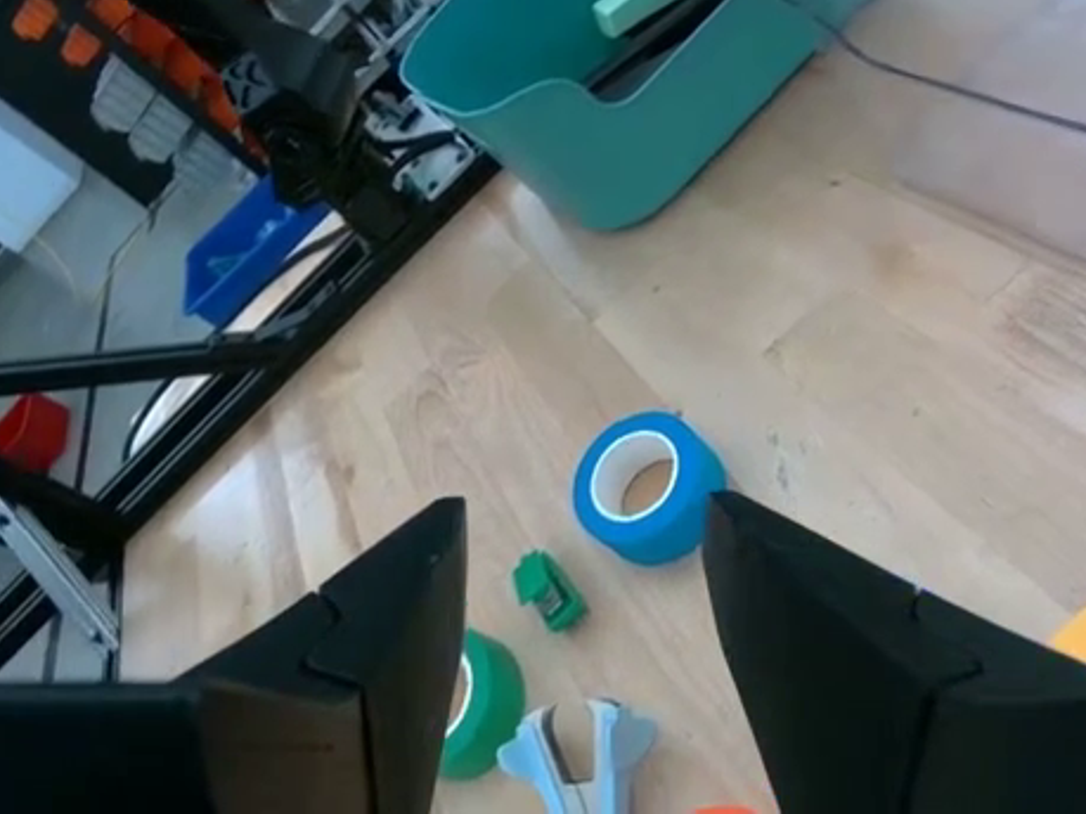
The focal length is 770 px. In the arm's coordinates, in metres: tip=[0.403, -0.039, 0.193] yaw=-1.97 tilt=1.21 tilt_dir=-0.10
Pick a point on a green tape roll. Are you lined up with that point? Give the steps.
Green tape roll: pixel (483, 727)
Spot straight below the gripper: below the image
Error right in the image ≈ -0.159 m
Error up in the image ≈ 0.051 m
Image right, in the arm's axes = (cos(yaw), sin(yaw)) = (cos(-1.97), sin(-1.97)) = (-0.389, -0.921)
Image up, in the arm's axes = (-sin(yaw), cos(yaw)) = (0.921, -0.389)
Move = error right * image right + error up * image up = -0.159 * (-0.389, -0.921) + 0.051 * (0.921, -0.389) = (0.109, 0.127) m
New position = tip + move = (0.403, -0.039) + (0.109, 0.127) = (0.512, 0.088) m
Length of the move = sqrt(0.109^2 + 0.127^2) = 0.167 m
Lined up (within 0.02 m)? 0.167 >= 0.02, so no
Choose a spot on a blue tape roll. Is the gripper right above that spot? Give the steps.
Blue tape roll: pixel (656, 533)
Spot straight below the gripper: below the image
Error right in the image ≈ -0.069 m
Error up in the image ≈ 0.108 m
Image right, in the arm's axes = (cos(yaw), sin(yaw)) = (cos(-1.97), sin(-1.97)) = (-0.389, -0.921)
Image up, in the arm's axes = (-sin(yaw), cos(yaw)) = (0.921, -0.389)
Move = error right * image right + error up * image up = -0.069 * (-0.389, -0.921) + 0.108 * (0.921, -0.389) = (0.126, 0.022) m
New position = tip + move = (0.403, -0.039) + (0.126, 0.022) = (0.529, -0.017) m
Length of the move = sqrt(0.126^2 + 0.022^2) = 0.128 m
Lined up (within 0.02 m)? 0.128 >= 0.02, so no
